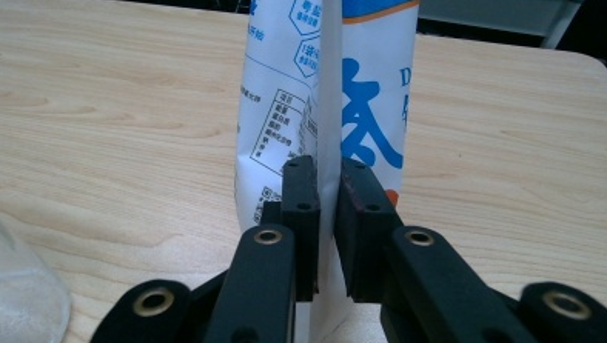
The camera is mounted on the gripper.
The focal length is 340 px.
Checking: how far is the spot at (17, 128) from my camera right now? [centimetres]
~26.4 cm
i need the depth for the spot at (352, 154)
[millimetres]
~116 mm
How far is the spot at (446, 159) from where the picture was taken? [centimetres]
~25.0 cm
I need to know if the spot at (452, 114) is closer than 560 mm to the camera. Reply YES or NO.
YES
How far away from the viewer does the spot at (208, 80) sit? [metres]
~0.320 m
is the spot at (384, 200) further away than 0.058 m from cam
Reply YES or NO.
YES
